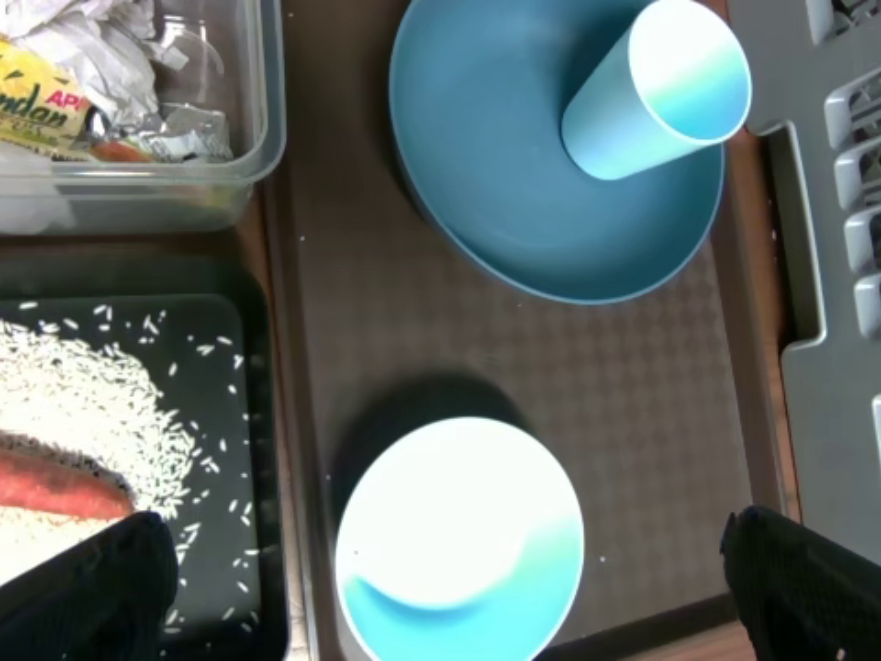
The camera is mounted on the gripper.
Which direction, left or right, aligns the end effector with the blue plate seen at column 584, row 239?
Right

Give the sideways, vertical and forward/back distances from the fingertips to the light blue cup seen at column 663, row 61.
Right 12.1 cm, then up 6.2 cm, then forward 28.8 cm

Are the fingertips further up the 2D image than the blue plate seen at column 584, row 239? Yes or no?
No

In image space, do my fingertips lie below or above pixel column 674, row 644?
Above

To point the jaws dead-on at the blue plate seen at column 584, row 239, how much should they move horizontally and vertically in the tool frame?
Right 8.4 cm, then down 3.6 cm

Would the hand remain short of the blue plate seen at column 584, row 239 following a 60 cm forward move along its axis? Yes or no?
No

